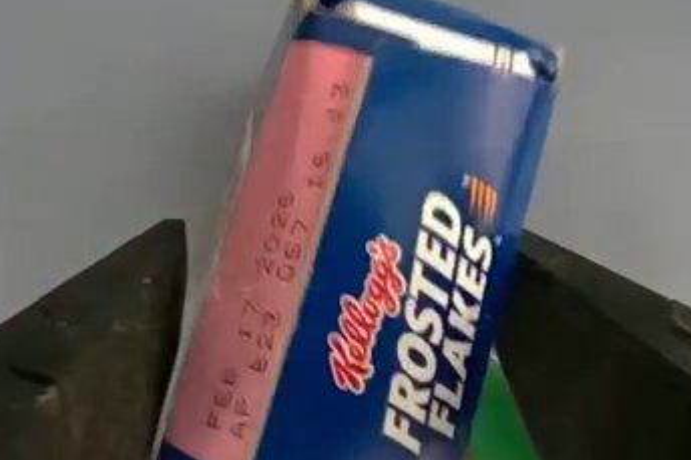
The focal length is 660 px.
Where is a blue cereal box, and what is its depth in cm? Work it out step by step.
Position in the image: (336, 356)
Edges: (223, 230), (503, 302)
Span in pixels = sqrt((503 - 223)^2 + (302 - 230)^2) = 289 px
Physical span: about 3.7 cm
Distance from the camera = focal length * physical span / span in pixels = 660 * 3.7 / 289 = 8.4 cm
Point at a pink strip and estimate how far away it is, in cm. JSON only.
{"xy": [246, 324], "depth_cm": 8.1}
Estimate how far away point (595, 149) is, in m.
0.21
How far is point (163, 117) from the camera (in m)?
0.20
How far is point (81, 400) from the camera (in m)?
0.07
